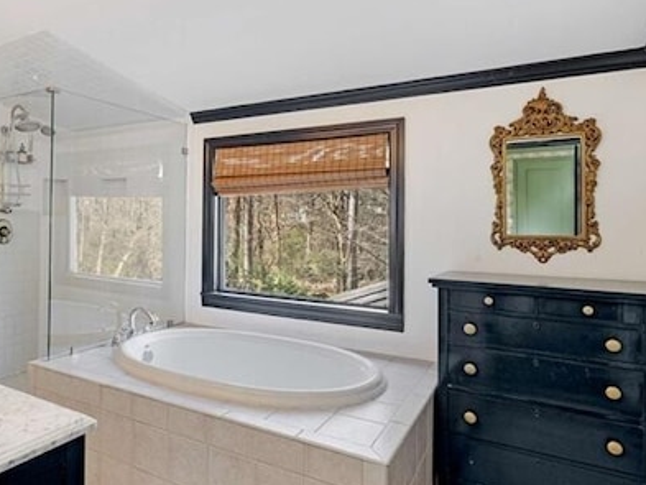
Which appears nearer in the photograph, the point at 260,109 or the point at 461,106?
the point at 461,106

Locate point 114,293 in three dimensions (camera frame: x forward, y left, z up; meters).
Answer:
(3.33, 1.51, -0.37)

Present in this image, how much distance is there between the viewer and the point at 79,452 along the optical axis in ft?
3.68

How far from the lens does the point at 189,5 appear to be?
2.05 m

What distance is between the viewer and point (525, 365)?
2156 millimetres

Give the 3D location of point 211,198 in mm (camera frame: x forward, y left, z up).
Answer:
(3464, 834, 330)

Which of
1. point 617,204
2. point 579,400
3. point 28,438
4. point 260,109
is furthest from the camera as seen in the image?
point 260,109

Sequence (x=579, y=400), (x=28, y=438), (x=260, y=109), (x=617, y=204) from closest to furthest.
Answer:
(x=28, y=438)
(x=579, y=400)
(x=617, y=204)
(x=260, y=109)

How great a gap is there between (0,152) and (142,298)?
4.82 ft

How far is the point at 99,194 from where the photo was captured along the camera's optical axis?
11.0ft

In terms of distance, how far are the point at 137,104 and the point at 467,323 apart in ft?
8.22

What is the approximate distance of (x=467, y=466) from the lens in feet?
7.41

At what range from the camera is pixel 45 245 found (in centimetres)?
333

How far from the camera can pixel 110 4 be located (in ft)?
6.65

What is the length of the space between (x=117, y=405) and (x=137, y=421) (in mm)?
139

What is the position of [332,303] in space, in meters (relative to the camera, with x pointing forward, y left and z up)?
(3.17, -0.04, -0.38)

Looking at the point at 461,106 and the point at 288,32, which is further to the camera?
the point at 461,106

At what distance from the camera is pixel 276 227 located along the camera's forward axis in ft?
11.0

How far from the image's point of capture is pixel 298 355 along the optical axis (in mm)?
2892

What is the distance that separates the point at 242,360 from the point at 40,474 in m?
2.04

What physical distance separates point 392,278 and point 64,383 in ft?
6.18

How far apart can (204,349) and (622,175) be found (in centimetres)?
246

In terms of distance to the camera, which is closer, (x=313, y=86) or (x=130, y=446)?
(x=130, y=446)
